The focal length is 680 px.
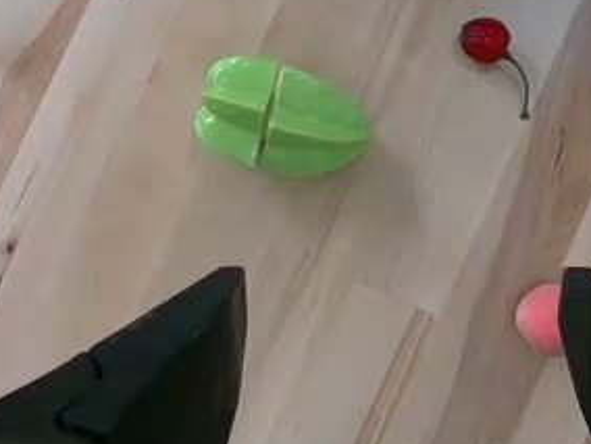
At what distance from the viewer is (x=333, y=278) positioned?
0.328m

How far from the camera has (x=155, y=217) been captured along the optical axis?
0.337 metres

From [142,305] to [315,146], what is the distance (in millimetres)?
117

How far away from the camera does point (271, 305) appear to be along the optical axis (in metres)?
0.331

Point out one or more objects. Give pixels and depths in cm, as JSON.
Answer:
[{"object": "red cherry", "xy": [487, 40], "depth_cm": 30.5}]

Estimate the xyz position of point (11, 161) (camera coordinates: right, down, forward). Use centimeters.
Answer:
(-13.9, -3.0, 34.4)

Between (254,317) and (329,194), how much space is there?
0.070 m

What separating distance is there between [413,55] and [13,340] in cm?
24.0

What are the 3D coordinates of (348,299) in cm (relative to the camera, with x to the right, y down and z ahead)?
(2.7, 3.7, 32.7)

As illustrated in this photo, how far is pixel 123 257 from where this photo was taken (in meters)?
0.339

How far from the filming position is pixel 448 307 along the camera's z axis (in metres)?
0.322

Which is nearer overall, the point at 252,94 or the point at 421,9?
the point at 252,94

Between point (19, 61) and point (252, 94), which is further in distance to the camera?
point (19, 61)

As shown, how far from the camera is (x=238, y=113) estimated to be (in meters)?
0.292

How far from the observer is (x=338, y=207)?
1.073 feet

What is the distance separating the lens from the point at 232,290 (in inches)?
3.82

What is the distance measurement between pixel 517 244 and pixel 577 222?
3.1 cm

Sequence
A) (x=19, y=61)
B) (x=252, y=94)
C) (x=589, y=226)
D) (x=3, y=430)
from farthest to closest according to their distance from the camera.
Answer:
(x=19, y=61) → (x=589, y=226) → (x=252, y=94) → (x=3, y=430)
